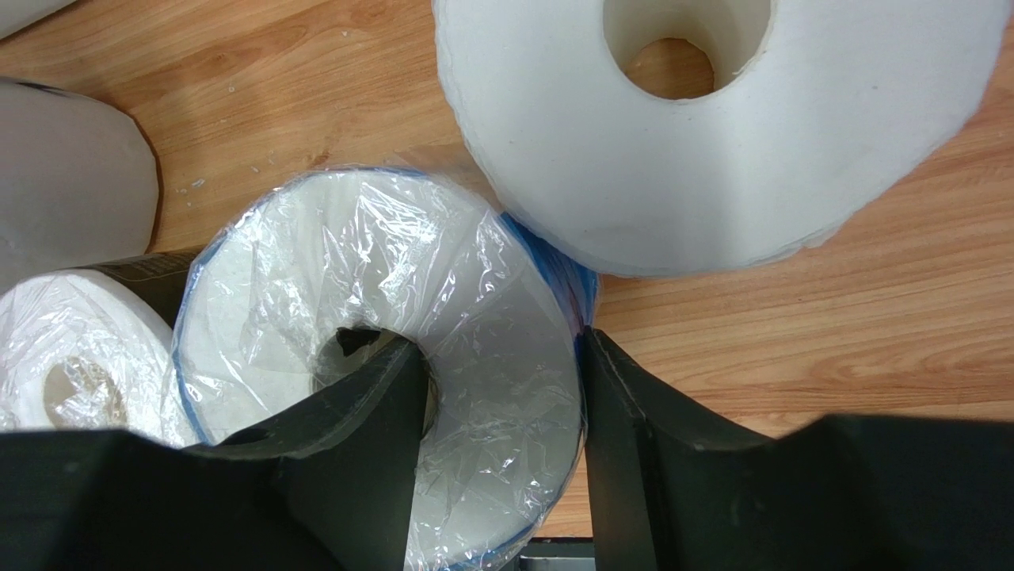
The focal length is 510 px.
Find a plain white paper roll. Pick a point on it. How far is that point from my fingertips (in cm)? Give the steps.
Where the fingertips would meet: at (498, 342), depth ≈ 14.9 cm
Plain white paper roll: at (714, 155), depth ≈ 10.9 cm
Forward = object depth - fingertip depth = 10.9 - 14.9 = -4.0 cm
Right of the fingertips ≈ 4.7 cm
Down from the fingertips ≈ -4.5 cm
Total distance = sqrt(forward^2 + right^2 + down^2) = sqrt((-4.0)^2 + 4.7^2 + (-4.5)^2) = 7.6 cm
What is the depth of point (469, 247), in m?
0.126
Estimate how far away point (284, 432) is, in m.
0.077
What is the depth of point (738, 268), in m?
0.114
